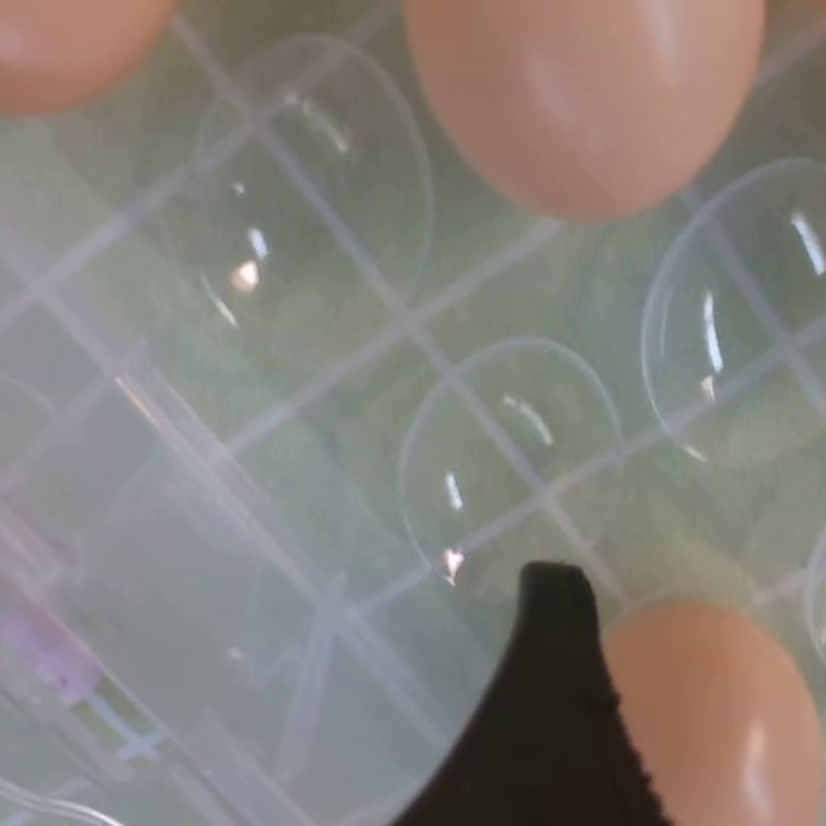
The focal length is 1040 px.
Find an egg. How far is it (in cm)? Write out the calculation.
Pixel: (587, 107)
Endpoints: (434, 110), (739, 110)
Apparent span = 739 - 434 = 305 px
Physical span ≈ 3.7 cm
Depth = focal length * physical span / apparent span = 1040 * 3.7 / 305 = 12.6 cm
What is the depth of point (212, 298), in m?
0.177
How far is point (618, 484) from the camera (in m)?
0.186
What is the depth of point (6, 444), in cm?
18.9
